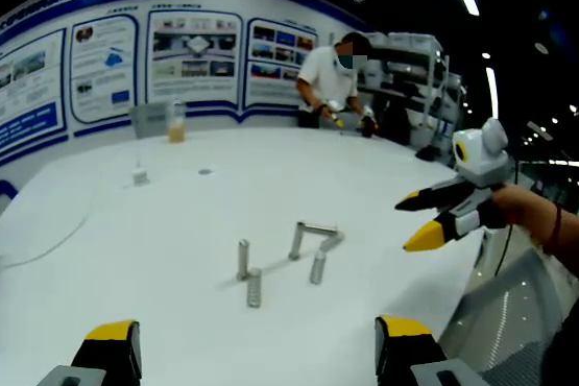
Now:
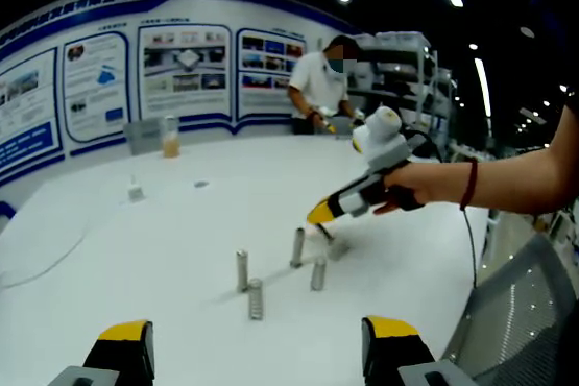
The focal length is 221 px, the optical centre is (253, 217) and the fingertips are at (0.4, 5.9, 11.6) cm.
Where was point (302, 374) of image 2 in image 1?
[296, 362]
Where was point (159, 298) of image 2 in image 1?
[158, 284]
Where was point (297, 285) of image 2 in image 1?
[296, 277]
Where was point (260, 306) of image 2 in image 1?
[259, 294]
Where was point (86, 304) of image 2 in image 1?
[85, 287]
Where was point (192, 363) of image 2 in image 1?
[190, 348]
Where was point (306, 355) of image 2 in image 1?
[301, 344]
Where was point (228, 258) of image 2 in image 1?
[230, 247]
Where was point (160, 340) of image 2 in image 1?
[157, 326]
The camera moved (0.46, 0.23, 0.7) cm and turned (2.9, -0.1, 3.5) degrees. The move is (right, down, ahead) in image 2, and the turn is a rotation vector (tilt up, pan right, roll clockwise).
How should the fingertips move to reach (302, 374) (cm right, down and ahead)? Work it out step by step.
In image 1: (296, 362)
Lens distortion: too large to triangulate
Estimated depth ≈ 16.4 cm
Right of the camera ≈ 4.5 cm
Down from the camera ≈ 14.5 cm
Offset = (right, down, depth) - fingertips = (4.5, 14.5, 16.4) - (0.4, 5.9, 11.6) = (4.1, 8.6, 4.8) cm
Between the fingers? no
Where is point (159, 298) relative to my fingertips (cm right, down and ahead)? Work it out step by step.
In image 1: (158, 284)
Lens distortion: too large to triangulate
Estimated depth ≈ 24.3 cm
Right of the camera ≈ -11.7 cm
Down from the camera ≈ 10.0 cm
Offset = (right, down, depth) - fingertips = (-11.7, 10.0, 24.3) - (0.4, 5.9, 11.6) = (-12.1, 4.1, 12.7) cm
Between the fingers? no
